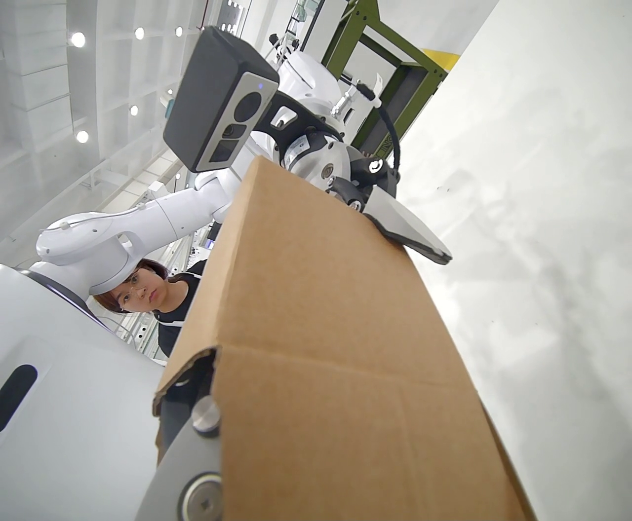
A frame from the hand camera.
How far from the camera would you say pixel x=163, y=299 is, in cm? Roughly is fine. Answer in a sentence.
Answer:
The estimated depth of pixel x=163, y=299 from the camera is 77 cm.
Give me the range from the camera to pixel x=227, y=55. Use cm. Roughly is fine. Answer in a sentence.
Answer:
The camera is separated from pixel x=227, y=55 by 10 cm.
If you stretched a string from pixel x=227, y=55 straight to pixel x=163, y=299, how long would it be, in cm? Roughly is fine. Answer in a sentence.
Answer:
The vector from pixel x=227, y=55 to pixel x=163, y=299 has a length of 85 cm.
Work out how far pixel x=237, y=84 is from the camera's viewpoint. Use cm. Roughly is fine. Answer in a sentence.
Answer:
The estimated depth of pixel x=237, y=84 from the camera is 10 cm.
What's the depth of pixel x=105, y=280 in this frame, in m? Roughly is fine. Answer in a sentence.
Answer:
Pixel x=105, y=280 appears at a camera distance of 0.40 m.
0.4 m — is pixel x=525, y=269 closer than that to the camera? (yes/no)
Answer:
Yes
